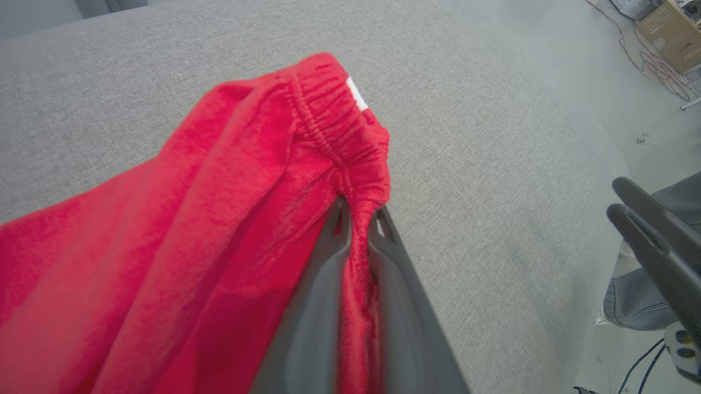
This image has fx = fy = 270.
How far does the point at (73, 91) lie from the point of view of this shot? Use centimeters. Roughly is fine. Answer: Along the camera's viewing axis, the point at (73, 91) is 14 centimetres out.
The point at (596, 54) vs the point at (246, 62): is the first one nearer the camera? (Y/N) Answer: N
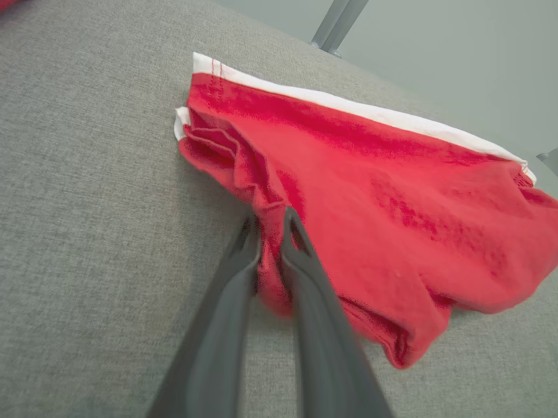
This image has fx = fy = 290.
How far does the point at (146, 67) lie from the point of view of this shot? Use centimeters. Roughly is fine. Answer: Along the camera's viewing axis, the point at (146, 67) is 17 centimetres out.
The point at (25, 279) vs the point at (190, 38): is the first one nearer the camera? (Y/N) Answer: Y
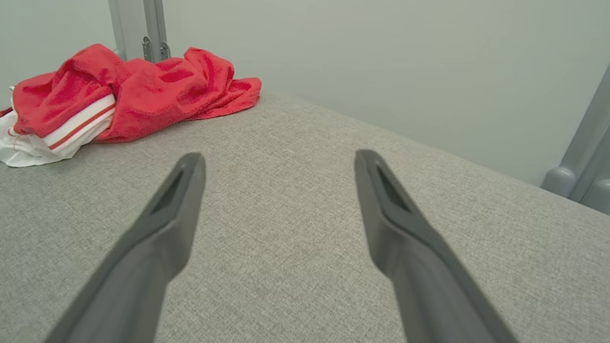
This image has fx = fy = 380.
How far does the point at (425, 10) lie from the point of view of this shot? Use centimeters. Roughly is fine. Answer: Along the camera's viewing axis, the point at (425, 10) is 61 centimetres out.
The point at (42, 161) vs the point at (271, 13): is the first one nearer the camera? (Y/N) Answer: Y
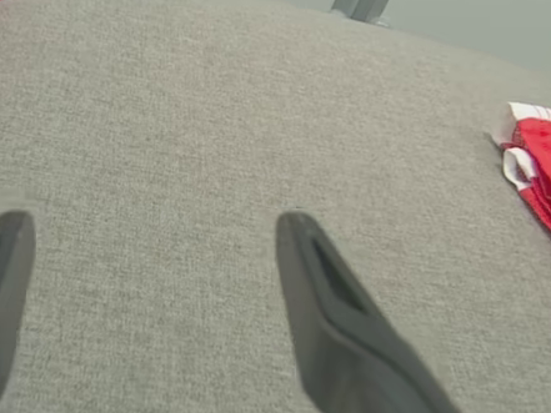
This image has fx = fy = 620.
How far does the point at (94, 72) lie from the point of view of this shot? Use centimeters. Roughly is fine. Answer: Along the camera's viewing axis, the point at (94, 72) is 26 centimetres out.
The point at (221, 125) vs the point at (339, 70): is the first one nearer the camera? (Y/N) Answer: Y
